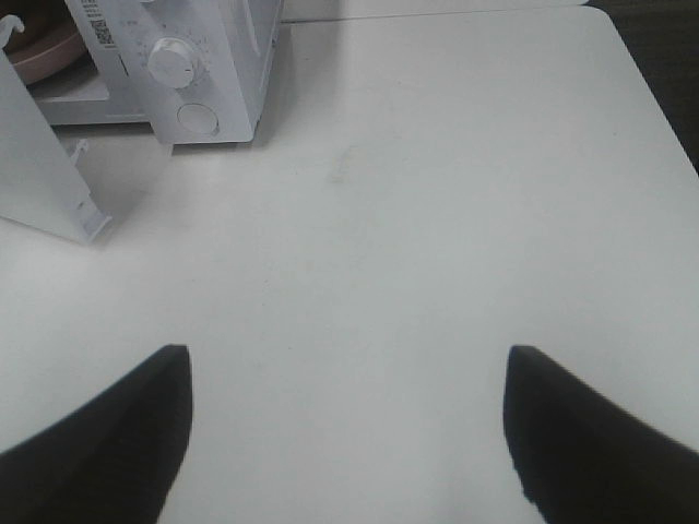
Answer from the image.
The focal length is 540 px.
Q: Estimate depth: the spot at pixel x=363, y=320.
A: 0.408m
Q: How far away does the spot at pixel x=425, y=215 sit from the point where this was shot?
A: 0.471m
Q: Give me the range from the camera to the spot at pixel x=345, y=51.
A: 0.642m
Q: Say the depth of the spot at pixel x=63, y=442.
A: 0.078m
